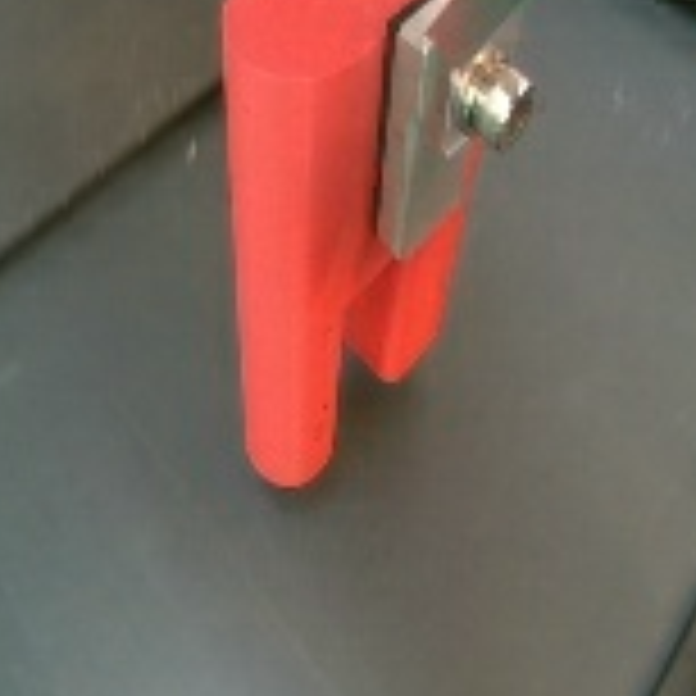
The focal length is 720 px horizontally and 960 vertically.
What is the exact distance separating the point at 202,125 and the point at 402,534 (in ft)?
0.466

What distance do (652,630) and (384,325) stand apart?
0.301 feet

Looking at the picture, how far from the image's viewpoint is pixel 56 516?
0.662ft

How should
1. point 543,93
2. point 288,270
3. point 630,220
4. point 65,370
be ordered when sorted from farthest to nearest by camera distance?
point 543,93, point 630,220, point 65,370, point 288,270

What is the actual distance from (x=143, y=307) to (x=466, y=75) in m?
0.143

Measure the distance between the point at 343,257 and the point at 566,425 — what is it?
0.099m

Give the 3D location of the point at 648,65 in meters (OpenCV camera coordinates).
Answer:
(0.120, -0.085, 0.285)

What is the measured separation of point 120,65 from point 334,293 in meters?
0.138

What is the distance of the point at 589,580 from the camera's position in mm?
197

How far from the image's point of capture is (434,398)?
0.721 feet

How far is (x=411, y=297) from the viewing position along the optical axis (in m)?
0.194

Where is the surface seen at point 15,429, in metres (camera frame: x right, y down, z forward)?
(-0.101, 0.019, 0.213)

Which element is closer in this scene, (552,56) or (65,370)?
(65,370)

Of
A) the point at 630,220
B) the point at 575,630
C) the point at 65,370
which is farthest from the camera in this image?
the point at 630,220

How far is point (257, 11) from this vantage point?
0.124 meters

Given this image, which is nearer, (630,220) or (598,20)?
(630,220)

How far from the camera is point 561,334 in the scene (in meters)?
0.230

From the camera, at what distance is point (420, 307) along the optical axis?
7.90 inches

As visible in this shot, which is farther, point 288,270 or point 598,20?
point 598,20

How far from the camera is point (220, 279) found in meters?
0.238

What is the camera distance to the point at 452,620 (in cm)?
19.1

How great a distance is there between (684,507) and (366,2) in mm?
145

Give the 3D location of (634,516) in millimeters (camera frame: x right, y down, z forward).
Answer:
(80, 35, 205)
